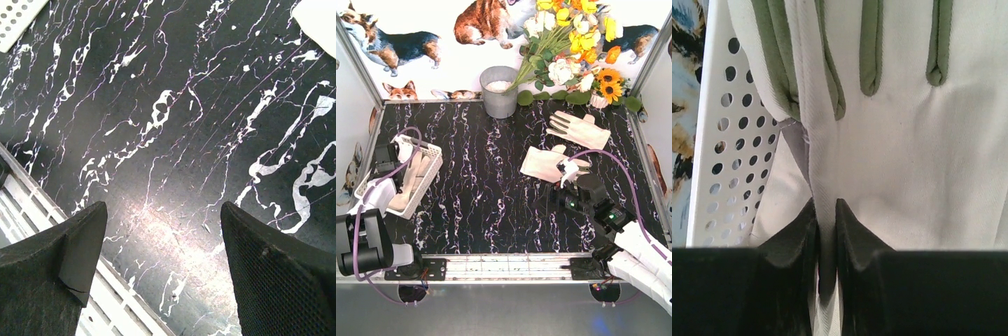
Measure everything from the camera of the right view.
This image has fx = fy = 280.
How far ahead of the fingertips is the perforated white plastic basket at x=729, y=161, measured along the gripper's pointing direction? The forward distance from the fingertips along the gripper's pointing direction to the perforated white plastic basket at x=729, y=161 is 3.5 centimetres.
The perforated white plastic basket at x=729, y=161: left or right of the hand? The perforated white plastic basket at x=729, y=161 lies to the gripper's left.
